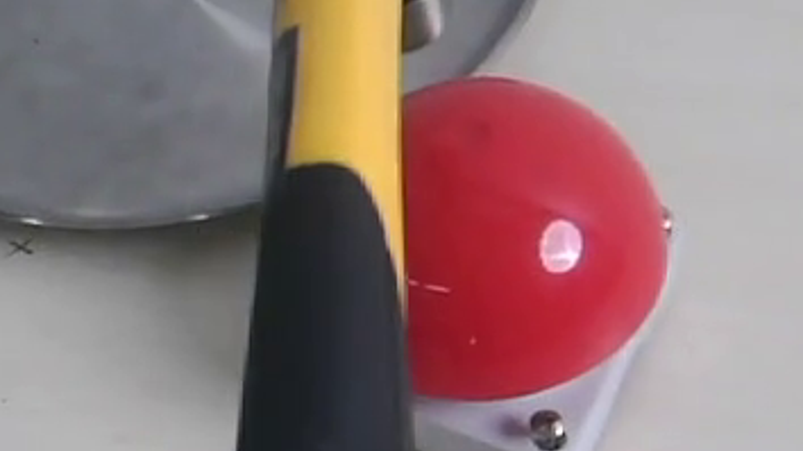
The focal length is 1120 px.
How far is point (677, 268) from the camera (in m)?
0.316
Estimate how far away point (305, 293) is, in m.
0.120
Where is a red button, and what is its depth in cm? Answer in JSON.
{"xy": [536, 218], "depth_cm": 24.5}
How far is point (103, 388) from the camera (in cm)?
32.2
